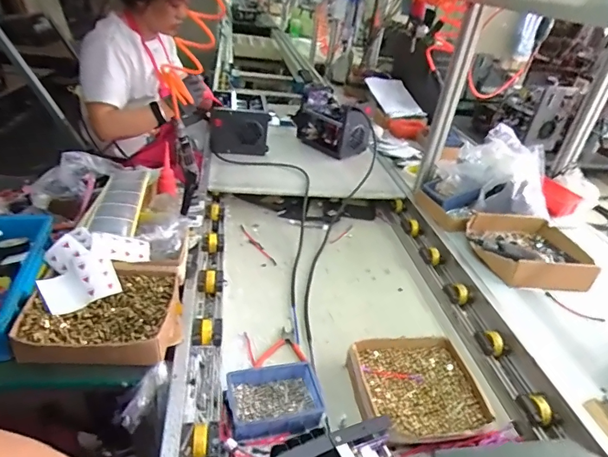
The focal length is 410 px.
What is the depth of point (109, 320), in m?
0.65
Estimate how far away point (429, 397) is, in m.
0.72
